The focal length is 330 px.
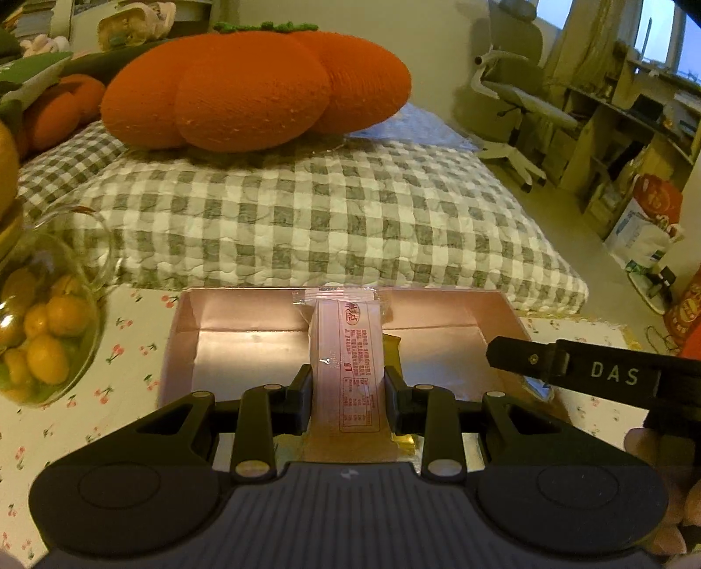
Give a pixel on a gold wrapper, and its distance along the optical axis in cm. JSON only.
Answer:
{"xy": [392, 350], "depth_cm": 24.0}

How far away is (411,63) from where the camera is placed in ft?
5.233

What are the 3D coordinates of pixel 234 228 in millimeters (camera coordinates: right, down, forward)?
(-93, -57, 253)

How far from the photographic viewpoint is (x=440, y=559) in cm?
3.6

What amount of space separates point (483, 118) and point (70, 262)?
89.63 inches

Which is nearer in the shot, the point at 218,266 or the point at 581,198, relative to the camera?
the point at 218,266

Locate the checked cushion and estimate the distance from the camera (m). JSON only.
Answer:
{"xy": [316, 219], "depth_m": 0.266}

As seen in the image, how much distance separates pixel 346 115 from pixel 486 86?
161.0cm

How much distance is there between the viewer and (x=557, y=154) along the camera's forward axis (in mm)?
1717

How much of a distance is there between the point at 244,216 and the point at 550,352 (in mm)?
237

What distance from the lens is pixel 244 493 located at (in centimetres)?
5.1

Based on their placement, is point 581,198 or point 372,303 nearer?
point 372,303

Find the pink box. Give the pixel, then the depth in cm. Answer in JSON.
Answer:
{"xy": [246, 346], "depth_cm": 23.1}

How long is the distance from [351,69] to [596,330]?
1.305ft

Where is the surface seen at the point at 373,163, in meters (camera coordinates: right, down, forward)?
(0.028, -0.141, 0.322)

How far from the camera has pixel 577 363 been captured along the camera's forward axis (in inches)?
3.86

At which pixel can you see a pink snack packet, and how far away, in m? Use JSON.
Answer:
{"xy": [346, 363], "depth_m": 0.143}

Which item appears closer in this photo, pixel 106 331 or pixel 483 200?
pixel 106 331

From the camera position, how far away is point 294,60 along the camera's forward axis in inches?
8.70

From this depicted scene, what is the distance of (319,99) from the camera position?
0.775ft

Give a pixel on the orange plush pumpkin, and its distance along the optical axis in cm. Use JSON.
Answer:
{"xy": [254, 88], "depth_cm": 20.9}

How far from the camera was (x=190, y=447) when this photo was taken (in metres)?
0.063
